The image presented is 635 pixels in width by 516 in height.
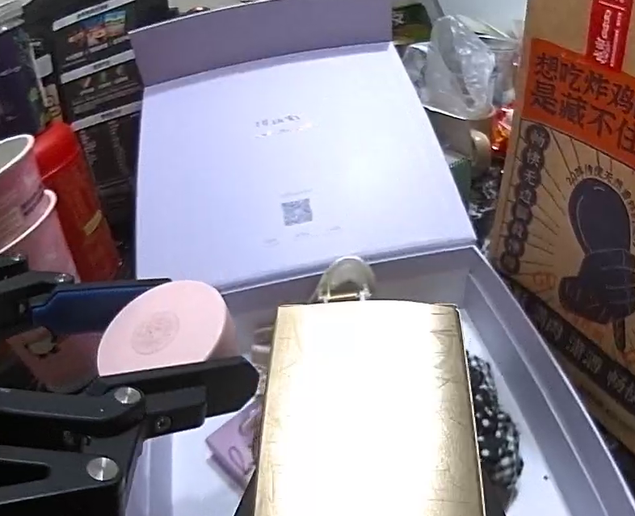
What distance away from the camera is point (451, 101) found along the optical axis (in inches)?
17.49

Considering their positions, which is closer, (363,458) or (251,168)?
(363,458)

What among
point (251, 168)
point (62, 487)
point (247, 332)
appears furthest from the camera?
point (251, 168)

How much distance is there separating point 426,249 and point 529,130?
0.105 metres

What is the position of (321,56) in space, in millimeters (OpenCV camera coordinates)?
(0, -177, 411)

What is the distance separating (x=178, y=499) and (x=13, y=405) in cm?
18.5

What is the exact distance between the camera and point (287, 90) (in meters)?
0.390

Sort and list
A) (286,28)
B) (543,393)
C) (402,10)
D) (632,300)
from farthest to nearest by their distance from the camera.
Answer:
(402,10) > (286,28) > (543,393) > (632,300)

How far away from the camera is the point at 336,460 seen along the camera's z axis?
92 mm

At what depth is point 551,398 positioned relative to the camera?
0.761 ft

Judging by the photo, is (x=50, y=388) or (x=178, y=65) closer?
(x=50, y=388)

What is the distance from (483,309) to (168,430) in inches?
9.29

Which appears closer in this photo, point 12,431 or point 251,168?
point 12,431

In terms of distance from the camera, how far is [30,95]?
0.336 metres

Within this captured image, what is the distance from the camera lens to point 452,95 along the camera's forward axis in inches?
17.44

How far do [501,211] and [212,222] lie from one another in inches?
7.26

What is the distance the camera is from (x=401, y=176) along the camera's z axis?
34.0 centimetres

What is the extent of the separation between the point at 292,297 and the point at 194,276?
0.064 metres

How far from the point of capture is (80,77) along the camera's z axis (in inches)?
16.01

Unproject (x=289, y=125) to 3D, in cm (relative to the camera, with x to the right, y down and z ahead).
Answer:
(-2.2, -10.1, 37.0)

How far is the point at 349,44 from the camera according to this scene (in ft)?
1.369

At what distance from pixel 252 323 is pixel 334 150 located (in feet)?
0.443

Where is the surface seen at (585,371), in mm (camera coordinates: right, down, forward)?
(155, 61, 253)
